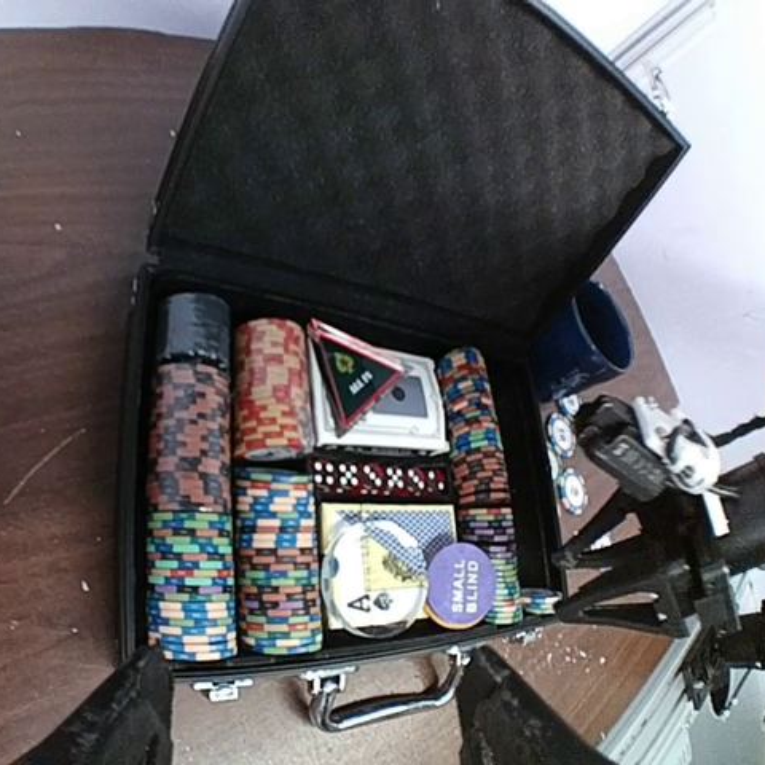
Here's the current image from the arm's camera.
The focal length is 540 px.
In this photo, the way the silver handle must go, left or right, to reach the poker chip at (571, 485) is right.
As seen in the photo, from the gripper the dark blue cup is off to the right.
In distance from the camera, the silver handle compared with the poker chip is closer.
